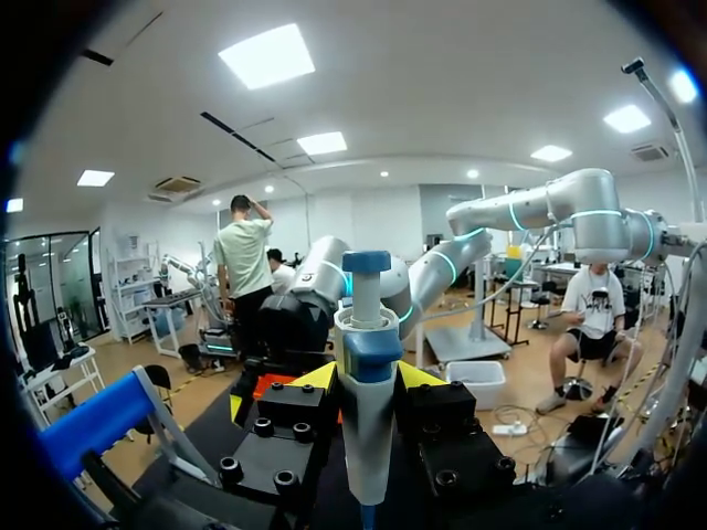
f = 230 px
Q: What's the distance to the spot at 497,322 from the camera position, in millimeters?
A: 2885 mm
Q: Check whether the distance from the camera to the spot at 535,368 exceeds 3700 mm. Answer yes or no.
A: no
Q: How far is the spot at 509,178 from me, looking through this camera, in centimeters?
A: 424.2 cm
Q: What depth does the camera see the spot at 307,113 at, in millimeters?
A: 1983 mm
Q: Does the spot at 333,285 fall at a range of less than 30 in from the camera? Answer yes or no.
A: yes
